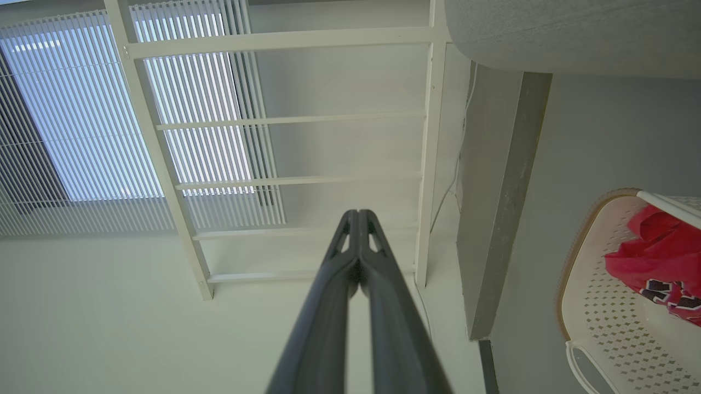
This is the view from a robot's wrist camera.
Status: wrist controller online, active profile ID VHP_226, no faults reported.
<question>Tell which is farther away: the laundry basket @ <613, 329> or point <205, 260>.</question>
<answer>point <205, 260></answer>
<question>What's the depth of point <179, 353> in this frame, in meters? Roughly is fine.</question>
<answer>0.99</answer>
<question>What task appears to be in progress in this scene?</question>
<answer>Unclear, possibly handling laundry</answer>
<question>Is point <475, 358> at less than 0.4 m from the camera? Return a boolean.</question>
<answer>False</answer>
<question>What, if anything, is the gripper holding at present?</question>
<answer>Nothing visible</answer>
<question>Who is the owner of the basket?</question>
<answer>The photo does not show who owns the basket, so I cannot tell.</answer>
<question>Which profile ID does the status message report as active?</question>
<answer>The active profile ID is VHP_226.</answer>
